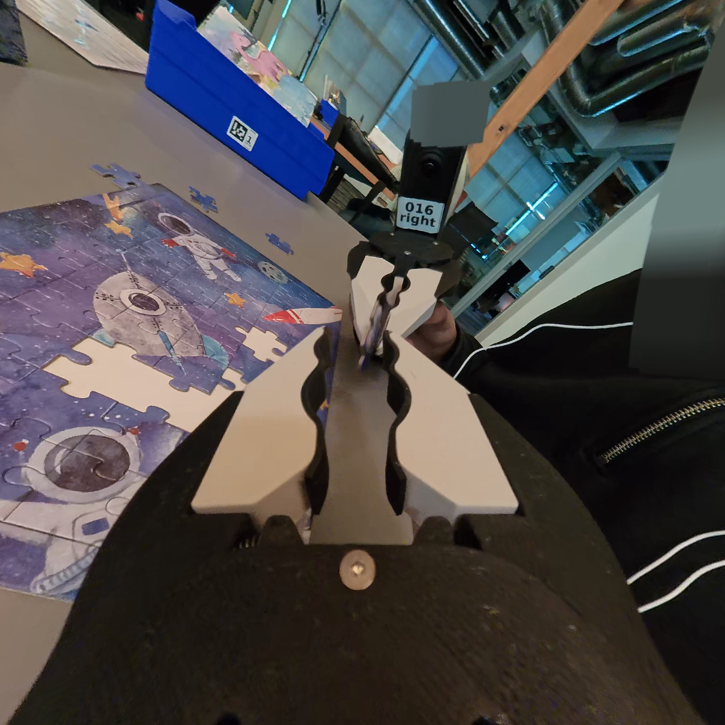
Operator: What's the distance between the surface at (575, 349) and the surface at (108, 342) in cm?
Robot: Around 36.6 cm
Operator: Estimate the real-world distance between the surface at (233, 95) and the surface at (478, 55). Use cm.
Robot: Around 589.9 cm
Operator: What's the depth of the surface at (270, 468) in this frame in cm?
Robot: Around 7.1 cm
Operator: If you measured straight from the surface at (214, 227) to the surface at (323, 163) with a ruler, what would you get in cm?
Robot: Around 32.8 cm
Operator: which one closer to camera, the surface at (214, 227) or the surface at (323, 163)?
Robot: The surface at (214, 227)
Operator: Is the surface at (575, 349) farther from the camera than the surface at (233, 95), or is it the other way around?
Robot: The surface at (233, 95)
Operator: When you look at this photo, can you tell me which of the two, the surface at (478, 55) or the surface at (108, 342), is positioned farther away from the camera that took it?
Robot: The surface at (478, 55)
